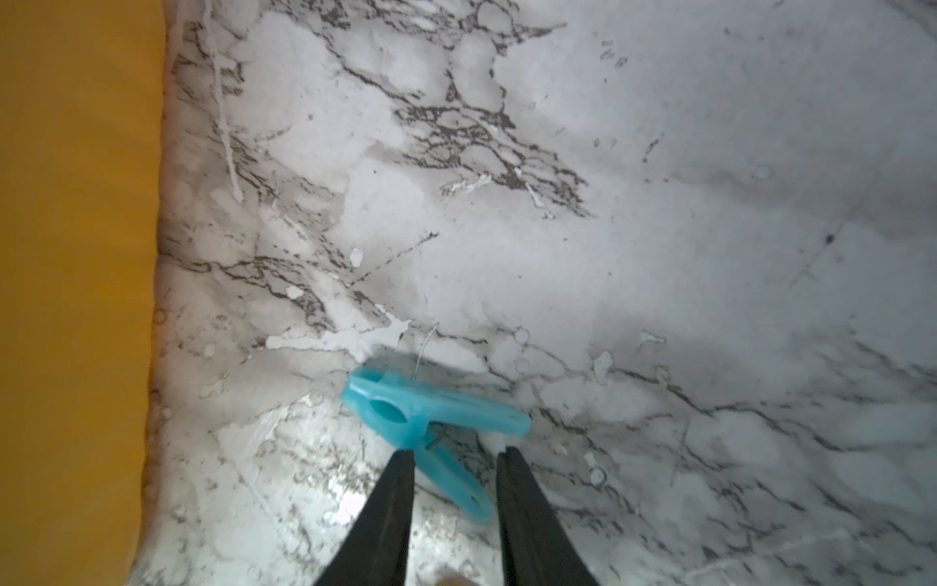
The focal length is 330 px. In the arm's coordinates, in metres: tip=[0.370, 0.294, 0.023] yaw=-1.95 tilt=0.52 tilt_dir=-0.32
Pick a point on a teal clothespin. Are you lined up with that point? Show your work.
Teal clothespin: pixel (405, 406)
Going straight down, the gripper lands at: (459, 456)
Offset right in the picture ~ -0.015 m
Offset up in the picture ~ 0.017 m
Picture right, in the arm's axes = (cos(yaw), sin(yaw)) = (cos(-1.95), sin(-1.95)) = (-0.370, -0.929)
Picture up, in the arm's axes = (-sin(yaw), cos(yaw)) = (0.929, -0.370)
Move = offset right * picture right + offset up * picture up = -0.015 * (-0.370, -0.929) + 0.017 * (0.929, -0.370) = (0.021, 0.008) m
Target = tip + move = (0.370, 0.294) + (0.021, 0.008) = (0.391, 0.302) m
Length of the move = sqrt(0.021**2 + 0.008**2) = 0.022 m
Lined up (within 0.02 m)? 0.022 >= 0.02, so no
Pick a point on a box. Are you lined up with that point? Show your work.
Box: pixel (75, 254)
Going straight down, the gripper lands at: (459, 456)
Offset right in the picture ~ -0.093 m
Offset up in the picture ~ 0.055 m
Picture right, in the arm's axes = (cos(yaw), sin(yaw)) = (cos(-1.95), sin(-1.95)) = (-0.370, -0.929)
Picture up, in the arm's axes = (-sin(yaw), cos(yaw)) = (0.929, -0.370)
Move = offset right * picture right + offset up * picture up = -0.093 * (-0.370, -0.929) + 0.055 * (0.929, -0.370) = (0.086, 0.066) m
Target = tip + move = (0.370, 0.294) + (0.086, 0.066) = (0.456, 0.360) m
Length of the move = sqrt(0.086**2 + 0.066**2) = 0.108 m
Lined up (within 0.02 m)? 0.108 >= 0.02, so no
